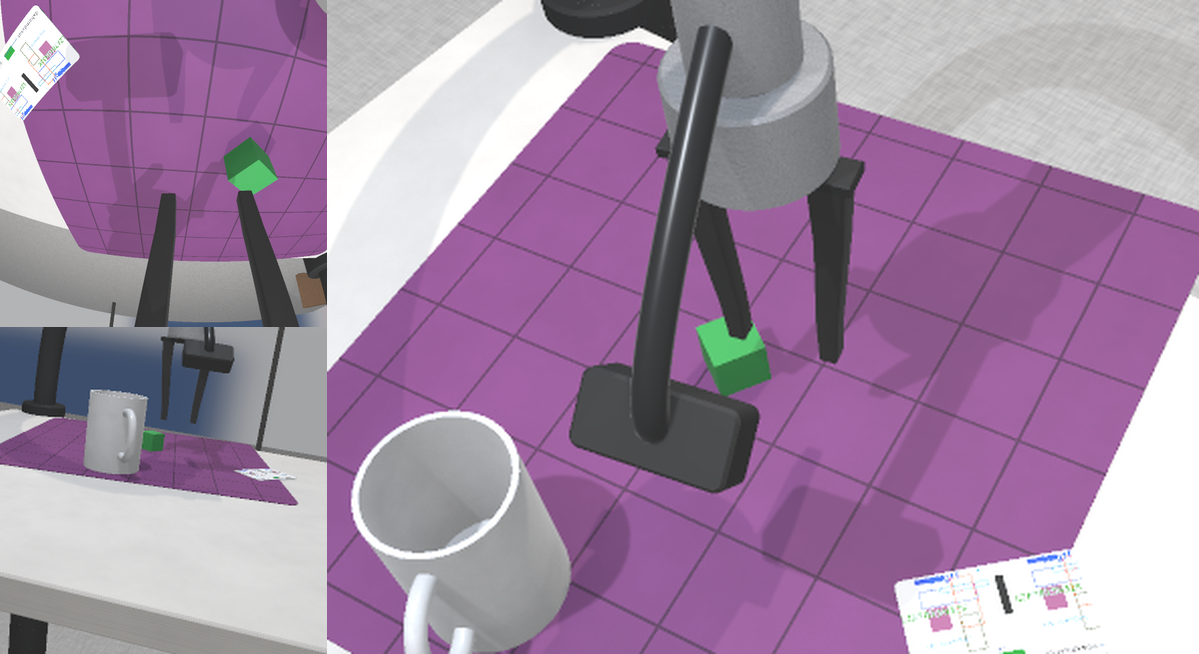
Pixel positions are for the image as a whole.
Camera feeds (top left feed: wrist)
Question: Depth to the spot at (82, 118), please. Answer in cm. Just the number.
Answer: 17.1

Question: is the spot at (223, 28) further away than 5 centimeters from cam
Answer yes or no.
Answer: yes

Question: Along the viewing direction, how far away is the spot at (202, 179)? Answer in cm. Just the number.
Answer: 20.4

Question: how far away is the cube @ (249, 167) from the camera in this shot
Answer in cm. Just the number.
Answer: 15.3

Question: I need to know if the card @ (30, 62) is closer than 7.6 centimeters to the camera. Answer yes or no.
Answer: no

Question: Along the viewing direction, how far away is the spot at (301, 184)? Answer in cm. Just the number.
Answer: 20.0

